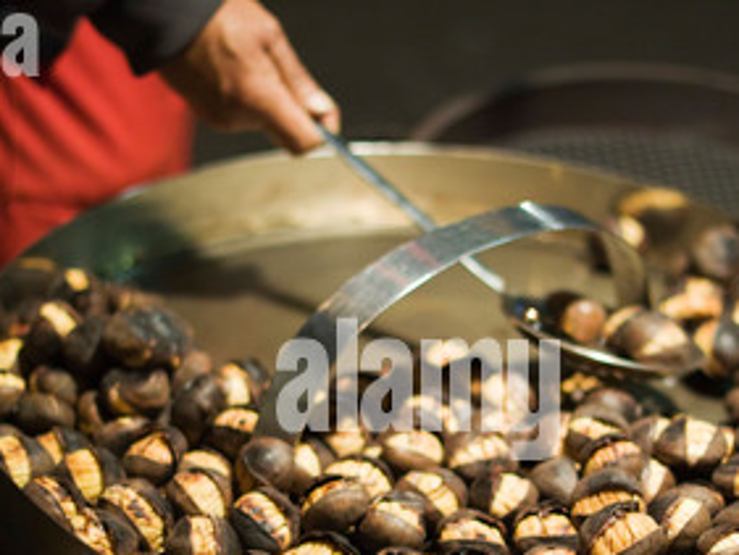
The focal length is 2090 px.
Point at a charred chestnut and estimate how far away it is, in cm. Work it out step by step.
Location: (145, 337)
Opposite edges: (103, 335), (188, 340)
Apparent span = sqrt((188 - 103)**2 + (340 - 335)**2) = 85 px
Physical span ~ 4.1 cm
Depth = focal length * physical span / apparent span = 2090 * 4.1 / 85 = 100.8 cm
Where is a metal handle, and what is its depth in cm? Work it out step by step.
Location: (398, 288)
Opposite edges: (259, 414), (569, 209)
Apparent span = sqrt((569 - 259)**2 + (414 - 209)**2) = 372 px
Physical span ~ 16.9 cm
Depth = focal length * physical span / apparent span = 2090 * 16.9 / 372 = 94.9 cm
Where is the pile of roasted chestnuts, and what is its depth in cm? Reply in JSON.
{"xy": [464, 498], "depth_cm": 97.5}
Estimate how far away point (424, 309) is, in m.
1.13
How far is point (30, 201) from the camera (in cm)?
129.8
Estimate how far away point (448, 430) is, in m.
1.01
